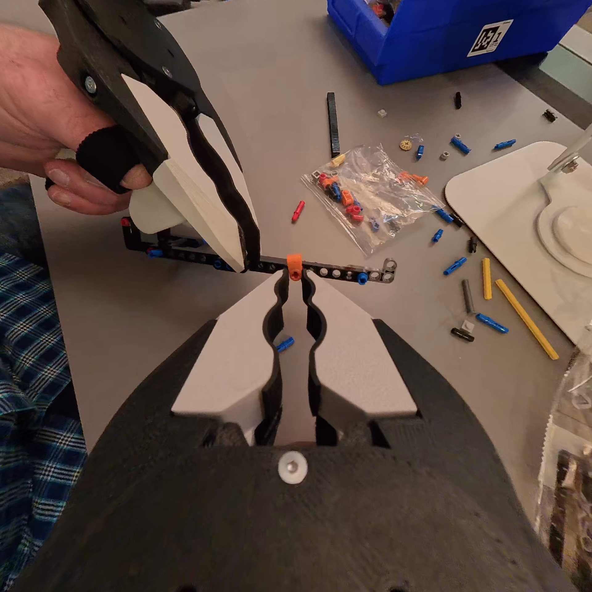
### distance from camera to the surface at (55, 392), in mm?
Its depth is about 208 mm.

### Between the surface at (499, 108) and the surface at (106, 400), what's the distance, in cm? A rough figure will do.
About 50 cm apart.

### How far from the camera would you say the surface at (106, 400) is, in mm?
Roughly 179 mm from the viewpoint.

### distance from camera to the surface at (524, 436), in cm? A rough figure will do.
Roughly 17 cm.

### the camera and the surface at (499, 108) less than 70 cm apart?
Yes

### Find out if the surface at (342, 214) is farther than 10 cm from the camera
Yes

